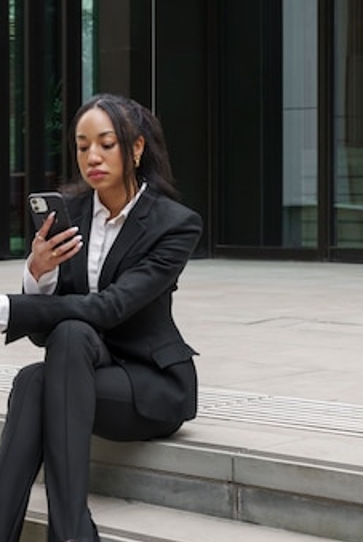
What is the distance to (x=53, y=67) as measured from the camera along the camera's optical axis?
15141mm

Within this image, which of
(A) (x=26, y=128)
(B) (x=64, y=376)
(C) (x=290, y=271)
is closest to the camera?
(B) (x=64, y=376)

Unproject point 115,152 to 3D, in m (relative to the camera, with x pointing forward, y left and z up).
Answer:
(4.56, 0.23, 0.41)

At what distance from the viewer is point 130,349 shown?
14.7ft

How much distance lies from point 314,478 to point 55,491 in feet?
2.63

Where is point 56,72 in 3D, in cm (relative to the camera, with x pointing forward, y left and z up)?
(1515, 145, 230)

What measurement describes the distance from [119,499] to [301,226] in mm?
9326

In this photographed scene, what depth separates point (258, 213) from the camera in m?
14.0

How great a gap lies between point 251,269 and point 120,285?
28.0ft

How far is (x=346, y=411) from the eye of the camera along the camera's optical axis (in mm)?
5100

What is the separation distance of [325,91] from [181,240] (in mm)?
9056

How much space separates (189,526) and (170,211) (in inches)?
43.1

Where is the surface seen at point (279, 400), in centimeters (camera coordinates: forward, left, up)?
(539, -40, -53)

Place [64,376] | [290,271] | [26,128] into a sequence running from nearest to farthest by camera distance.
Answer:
[64,376] → [290,271] → [26,128]

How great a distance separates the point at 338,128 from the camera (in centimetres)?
1337

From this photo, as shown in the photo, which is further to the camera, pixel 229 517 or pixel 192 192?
pixel 192 192

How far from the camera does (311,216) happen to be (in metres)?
13.6

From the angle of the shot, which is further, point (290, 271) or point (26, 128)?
point (26, 128)

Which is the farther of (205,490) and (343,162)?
(343,162)

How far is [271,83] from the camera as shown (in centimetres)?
1385

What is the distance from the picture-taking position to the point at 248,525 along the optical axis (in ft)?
14.0

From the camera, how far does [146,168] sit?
4749mm

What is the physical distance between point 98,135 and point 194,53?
9.76 meters
